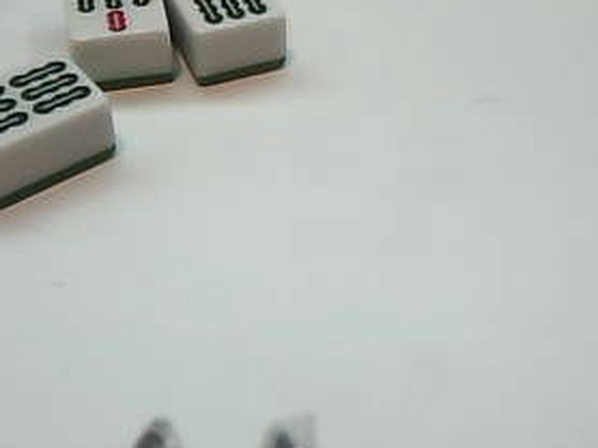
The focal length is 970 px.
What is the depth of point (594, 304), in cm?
26.0
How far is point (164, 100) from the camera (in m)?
0.326
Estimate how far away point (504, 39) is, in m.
0.356
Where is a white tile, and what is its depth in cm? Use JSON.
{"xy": [22, 130], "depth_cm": 28.0}
